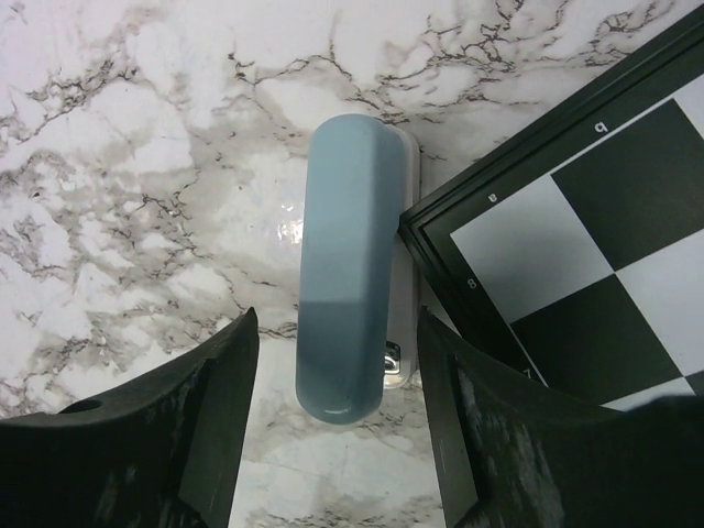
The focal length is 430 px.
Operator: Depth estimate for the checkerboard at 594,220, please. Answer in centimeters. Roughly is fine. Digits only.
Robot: 13
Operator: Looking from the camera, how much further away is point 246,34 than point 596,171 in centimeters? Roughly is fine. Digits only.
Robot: 7
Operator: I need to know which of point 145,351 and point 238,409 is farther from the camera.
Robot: point 145,351
